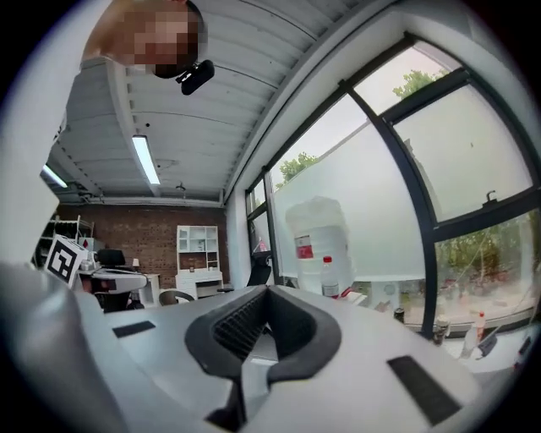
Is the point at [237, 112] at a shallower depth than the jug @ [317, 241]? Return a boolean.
false

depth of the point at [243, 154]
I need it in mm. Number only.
1988

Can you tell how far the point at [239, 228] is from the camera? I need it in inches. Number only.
105.1

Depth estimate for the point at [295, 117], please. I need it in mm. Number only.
1270

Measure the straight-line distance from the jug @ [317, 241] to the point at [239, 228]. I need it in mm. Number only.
2344

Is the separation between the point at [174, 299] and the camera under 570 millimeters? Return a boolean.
false

